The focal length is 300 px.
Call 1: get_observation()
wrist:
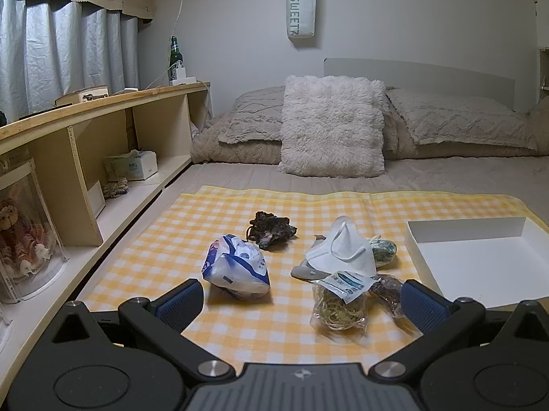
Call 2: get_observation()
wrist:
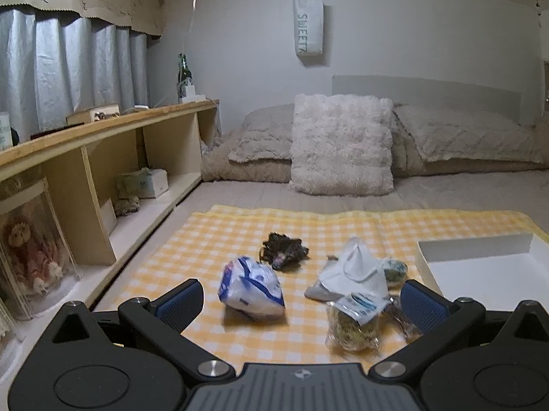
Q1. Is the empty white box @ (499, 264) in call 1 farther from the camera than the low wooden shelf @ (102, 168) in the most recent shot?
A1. No.

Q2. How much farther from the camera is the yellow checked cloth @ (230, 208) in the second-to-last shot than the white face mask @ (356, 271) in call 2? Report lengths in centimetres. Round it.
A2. 22

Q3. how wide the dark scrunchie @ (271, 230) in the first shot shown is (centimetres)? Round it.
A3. 9

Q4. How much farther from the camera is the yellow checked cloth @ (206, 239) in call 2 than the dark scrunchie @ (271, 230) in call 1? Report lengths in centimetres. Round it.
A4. 10

